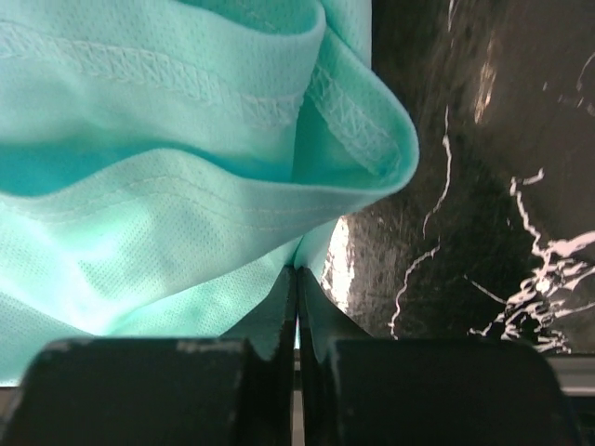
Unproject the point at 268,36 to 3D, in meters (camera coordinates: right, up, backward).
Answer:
(-0.008, 0.045, -0.085)

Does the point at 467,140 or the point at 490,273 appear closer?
the point at 467,140

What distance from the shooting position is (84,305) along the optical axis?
14.2 cm

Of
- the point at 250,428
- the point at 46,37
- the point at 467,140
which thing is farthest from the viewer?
the point at 467,140

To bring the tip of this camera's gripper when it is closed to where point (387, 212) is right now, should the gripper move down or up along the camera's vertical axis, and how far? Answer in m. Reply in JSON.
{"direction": "up", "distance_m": 0.025}

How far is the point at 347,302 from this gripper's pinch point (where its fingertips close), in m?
0.040

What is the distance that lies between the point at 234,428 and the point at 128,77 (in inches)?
3.73

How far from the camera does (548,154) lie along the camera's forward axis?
119 millimetres

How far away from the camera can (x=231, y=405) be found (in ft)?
0.101

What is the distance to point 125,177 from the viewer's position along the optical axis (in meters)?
0.115

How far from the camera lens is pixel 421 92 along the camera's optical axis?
106mm

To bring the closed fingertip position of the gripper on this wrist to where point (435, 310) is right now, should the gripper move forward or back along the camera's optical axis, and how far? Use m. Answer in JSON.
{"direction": "forward", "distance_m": 0.030}

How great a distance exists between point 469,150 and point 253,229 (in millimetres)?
76

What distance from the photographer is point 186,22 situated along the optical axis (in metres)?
0.088

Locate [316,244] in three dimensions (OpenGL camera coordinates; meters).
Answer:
(0.006, -0.007, -0.133)

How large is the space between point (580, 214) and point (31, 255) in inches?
7.99

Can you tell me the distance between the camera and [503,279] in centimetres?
16.1

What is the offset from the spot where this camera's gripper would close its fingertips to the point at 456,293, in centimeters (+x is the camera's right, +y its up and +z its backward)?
(7.4, -1.2, -2.0)

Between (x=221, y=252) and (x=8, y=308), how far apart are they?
0.308ft

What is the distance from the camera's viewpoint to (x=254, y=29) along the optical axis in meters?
0.092

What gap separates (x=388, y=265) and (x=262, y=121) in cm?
8.7

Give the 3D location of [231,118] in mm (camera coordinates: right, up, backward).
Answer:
(-19, 30, -102)

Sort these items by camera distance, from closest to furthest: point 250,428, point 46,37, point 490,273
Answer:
1. point 250,428
2. point 46,37
3. point 490,273

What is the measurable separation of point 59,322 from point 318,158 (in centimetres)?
12.9

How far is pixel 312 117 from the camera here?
0.346 feet

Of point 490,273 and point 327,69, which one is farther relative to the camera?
point 490,273
